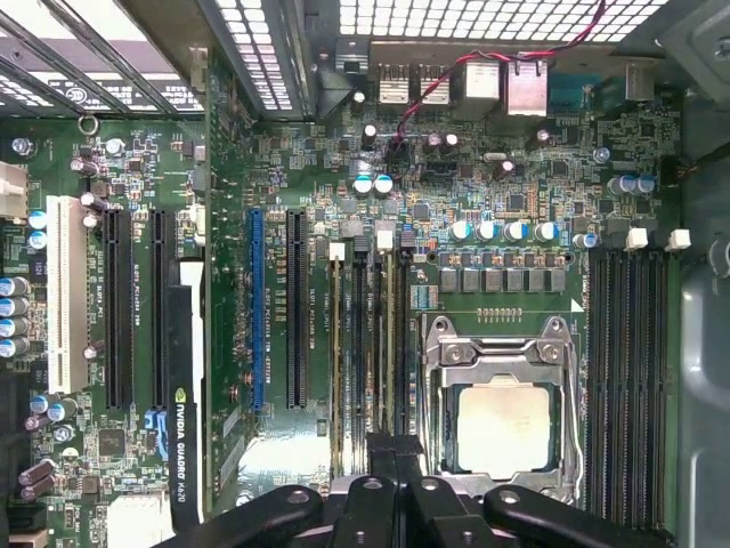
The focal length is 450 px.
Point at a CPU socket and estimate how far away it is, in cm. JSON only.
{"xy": [503, 393], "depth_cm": 20.9}
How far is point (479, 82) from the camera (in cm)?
18.5
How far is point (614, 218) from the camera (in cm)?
21.8
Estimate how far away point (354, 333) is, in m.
0.211
